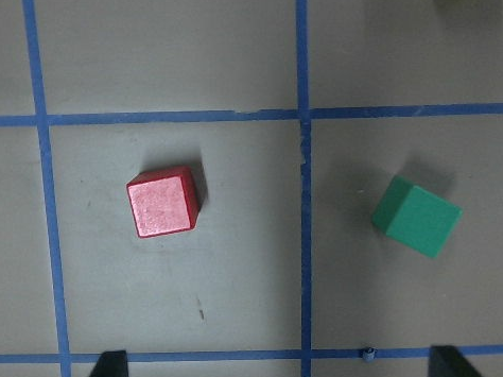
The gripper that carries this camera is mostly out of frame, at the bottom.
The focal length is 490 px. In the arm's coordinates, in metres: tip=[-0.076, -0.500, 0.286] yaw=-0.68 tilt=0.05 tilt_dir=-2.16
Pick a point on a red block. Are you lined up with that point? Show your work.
Red block: at (163, 201)
Going straight down, the gripper lands at: (250, 192)
Error right in the image: about -0.074 m
Error up in the image: about 0.003 m
Image right, in the arm's axes = (cos(yaw), sin(yaw)) = (cos(-0.68), sin(-0.68)) = (0.778, -0.629)
Image up, in the arm's axes = (-sin(yaw), cos(yaw)) = (0.629, 0.778)
Move = error right * image right + error up * image up = -0.074 * (0.778, -0.629) + 0.003 * (0.629, 0.778) = (-0.056, 0.049) m
New position = tip + move = (-0.076, -0.500) + (-0.056, 0.049) = (-0.132, -0.451) m
Length of the move = sqrt((-0.056)^2 + 0.049^2) = 0.074 m
Lined up (within 0.02 m)? 0.074 >= 0.02, so no
